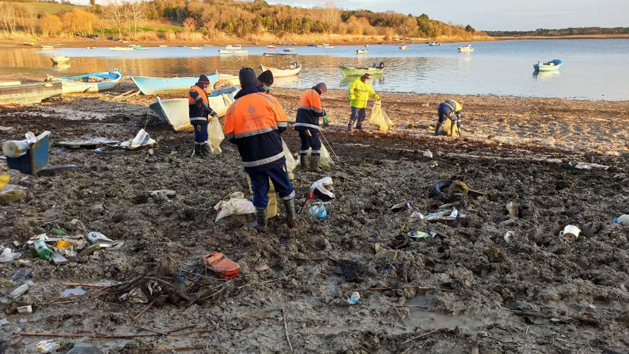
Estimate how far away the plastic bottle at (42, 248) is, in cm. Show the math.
Edge pixels: (36, 240), (49, 259)
Actual size ≈ 23.9 cm
Size in the image = √((49 - 36)² + (259 - 240)²) = 23 px
Focal length ≈ 410 px
Depth = focal length · actual size / size in the image = 410 · 23.9 / 23 = 426.0 cm
